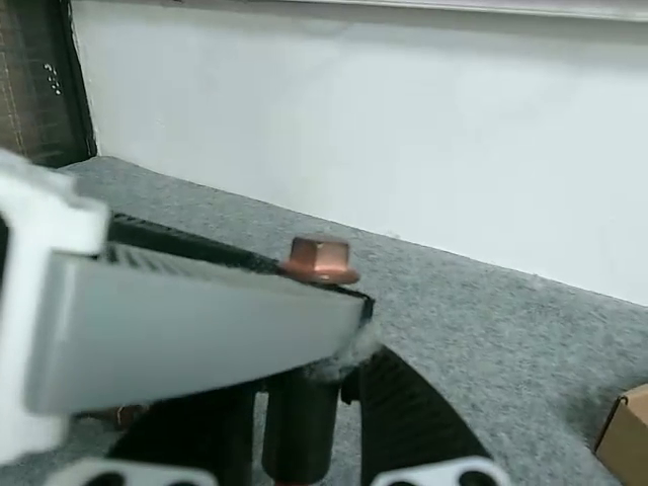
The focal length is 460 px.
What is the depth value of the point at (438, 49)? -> Around 470 mm
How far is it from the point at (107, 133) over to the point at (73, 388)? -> Around 819 mm
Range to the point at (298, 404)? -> Around 113 mm
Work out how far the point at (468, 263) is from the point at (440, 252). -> Around 39 mm
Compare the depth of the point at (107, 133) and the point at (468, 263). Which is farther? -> The point at (107, 133)
